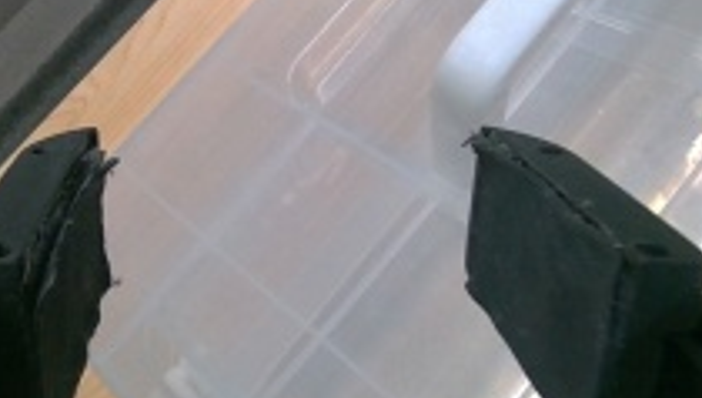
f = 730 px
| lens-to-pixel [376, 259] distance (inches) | 14.6 |
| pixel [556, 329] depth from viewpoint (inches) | 3.5 |
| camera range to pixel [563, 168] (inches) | 3.8 |
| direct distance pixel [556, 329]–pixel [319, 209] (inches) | 11.9 |
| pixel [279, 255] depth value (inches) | 15.2 |
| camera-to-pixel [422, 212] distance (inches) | 14.7 |
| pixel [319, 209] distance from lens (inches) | 15.4 |
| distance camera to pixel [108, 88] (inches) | 19.1 |
